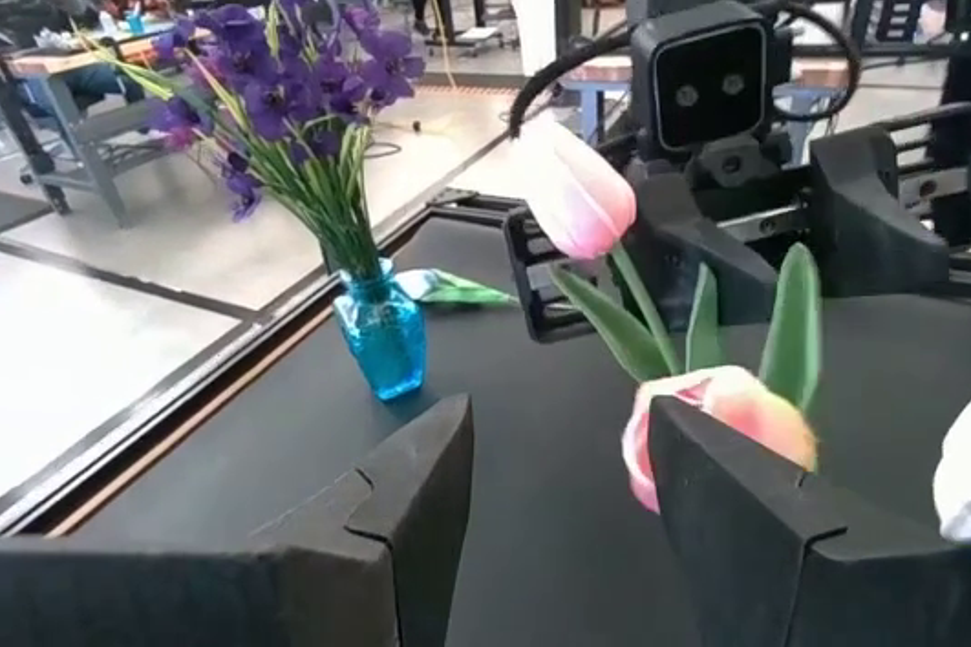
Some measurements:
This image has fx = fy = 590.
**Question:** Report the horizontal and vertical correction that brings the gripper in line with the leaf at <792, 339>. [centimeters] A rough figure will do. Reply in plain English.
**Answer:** 6 cm to the right and 0 cm up, then it's aligned.

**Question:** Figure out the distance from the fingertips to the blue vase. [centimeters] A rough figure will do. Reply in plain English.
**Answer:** The blue vase is 42 cm away.

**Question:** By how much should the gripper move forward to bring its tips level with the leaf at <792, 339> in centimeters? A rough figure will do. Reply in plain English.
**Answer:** Estimated 4 cm.

